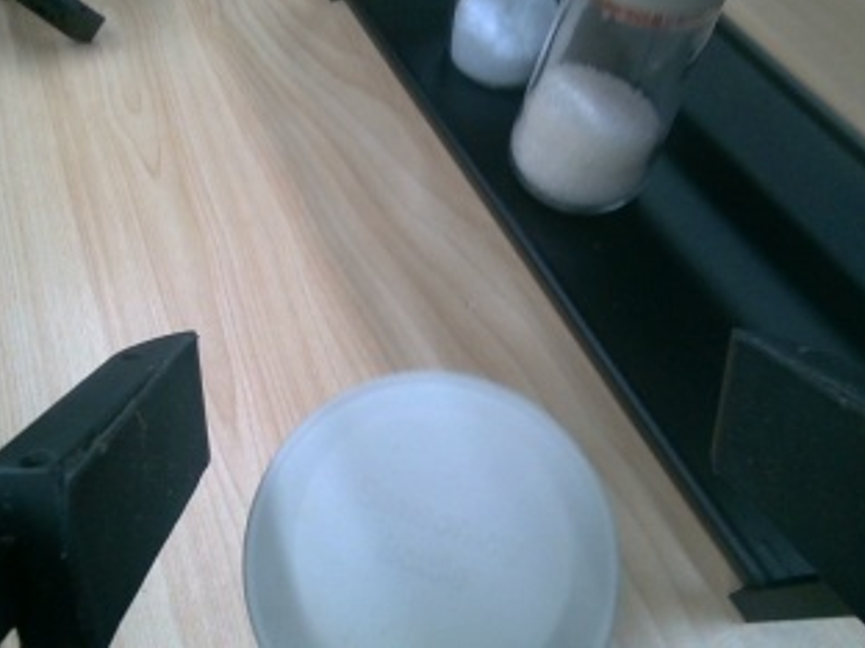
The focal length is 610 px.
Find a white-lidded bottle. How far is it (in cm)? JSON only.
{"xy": [633, 31], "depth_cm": 19.8}
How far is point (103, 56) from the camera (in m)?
0.332
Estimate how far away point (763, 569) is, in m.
0.203
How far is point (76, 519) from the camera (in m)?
0.061
